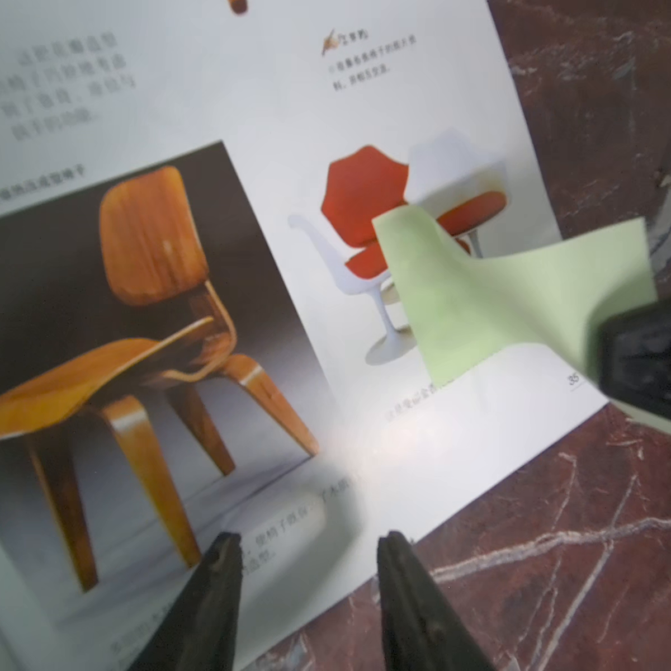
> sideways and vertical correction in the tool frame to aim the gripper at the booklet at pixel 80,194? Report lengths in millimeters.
Shift 53 mm left and 76 mm up.
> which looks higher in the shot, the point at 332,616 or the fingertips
The fingertips are higher in the shot.
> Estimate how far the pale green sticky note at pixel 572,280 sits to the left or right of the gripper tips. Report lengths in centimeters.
6 cm right, more or less.
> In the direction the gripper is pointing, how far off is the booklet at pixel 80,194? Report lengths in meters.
That'd be 0.03 m.
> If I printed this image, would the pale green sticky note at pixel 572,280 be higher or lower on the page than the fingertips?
In the image, the pale green sticky note at pixel 572,280 appears higher than the fingertips.
